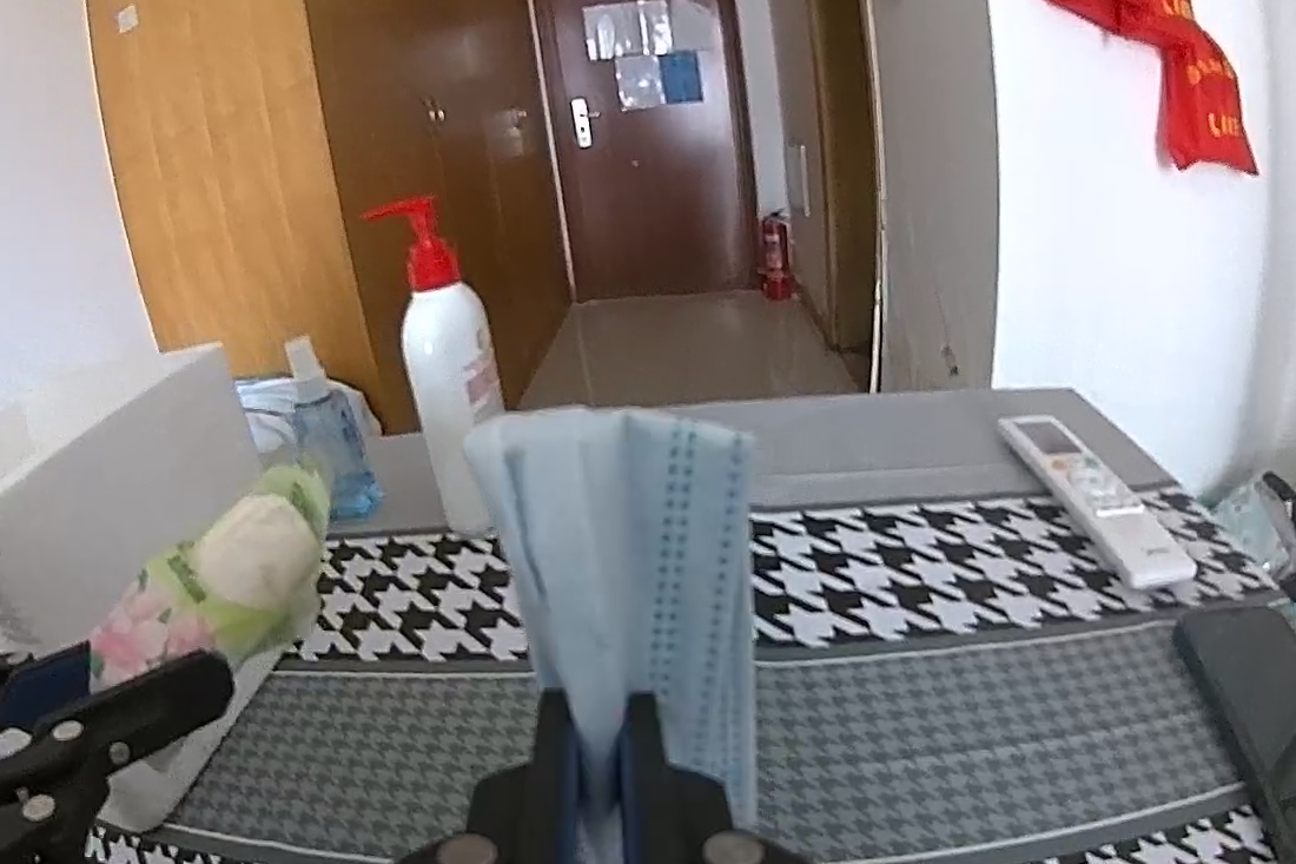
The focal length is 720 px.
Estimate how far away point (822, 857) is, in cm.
22.0
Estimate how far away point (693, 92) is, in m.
3.20
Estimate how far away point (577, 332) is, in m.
3.35
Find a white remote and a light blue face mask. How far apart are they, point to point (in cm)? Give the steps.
White remote: at (1101, 505), depth ~ 33.3 cm
Light blue face mask: at (623, 515), depth ~ 11.2 cm
Difference in the image plane ~ 27.9 cm
Depth difference = 33.3 - 11.2 = 22.1 cm
Distance = sqrt(difference in the image plane**2 + depth difference**2) = sqrt(27.9**2 + 22.1**2) = 35.6 cm
